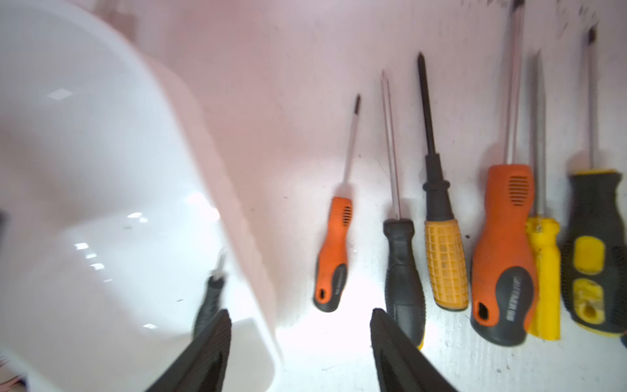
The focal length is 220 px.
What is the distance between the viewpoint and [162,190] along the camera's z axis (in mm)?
172

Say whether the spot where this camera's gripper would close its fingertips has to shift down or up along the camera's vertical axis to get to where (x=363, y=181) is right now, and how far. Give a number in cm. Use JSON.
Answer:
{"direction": "up", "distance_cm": 6.1}

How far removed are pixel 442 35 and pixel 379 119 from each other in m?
0.063

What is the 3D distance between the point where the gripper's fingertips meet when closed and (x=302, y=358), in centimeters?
14.1

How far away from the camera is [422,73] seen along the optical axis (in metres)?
0.149

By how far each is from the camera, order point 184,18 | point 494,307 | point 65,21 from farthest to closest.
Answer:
point 184,18 > point 494,307 > point 65,21

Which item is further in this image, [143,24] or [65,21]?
[143,24]

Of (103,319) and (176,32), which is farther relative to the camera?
(176,32)

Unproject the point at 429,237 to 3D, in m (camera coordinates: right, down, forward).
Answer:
(0.084, 0.026, 0.149)

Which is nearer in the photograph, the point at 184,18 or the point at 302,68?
the point at 302,68

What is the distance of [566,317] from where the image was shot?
14.2cm

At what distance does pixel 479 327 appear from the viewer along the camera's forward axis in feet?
0.447

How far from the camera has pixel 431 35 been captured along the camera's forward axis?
0.150 metres

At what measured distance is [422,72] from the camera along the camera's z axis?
0.149 metres

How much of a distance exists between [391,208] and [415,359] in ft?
0.371

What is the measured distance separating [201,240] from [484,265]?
8.08 inches

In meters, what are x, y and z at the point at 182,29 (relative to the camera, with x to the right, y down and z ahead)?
(-0.120, -0.151, 0.213)

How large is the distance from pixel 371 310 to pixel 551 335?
106 mm

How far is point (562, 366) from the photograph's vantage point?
0.145 metres

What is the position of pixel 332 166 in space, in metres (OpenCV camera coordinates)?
(0.021, -0.022, 0.178)

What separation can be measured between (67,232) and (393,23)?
285 mm

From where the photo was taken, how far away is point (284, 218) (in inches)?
7.69

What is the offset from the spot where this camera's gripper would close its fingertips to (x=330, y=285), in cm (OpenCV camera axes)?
(1.8, 1.2, 6.8)

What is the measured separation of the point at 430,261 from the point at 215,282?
172 mm

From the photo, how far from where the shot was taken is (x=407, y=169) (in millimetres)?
162

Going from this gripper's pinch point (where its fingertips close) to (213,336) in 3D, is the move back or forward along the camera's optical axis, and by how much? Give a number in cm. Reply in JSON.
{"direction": "back", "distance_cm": 1.9}

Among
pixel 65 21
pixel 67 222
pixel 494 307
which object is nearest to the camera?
pixel 65 21
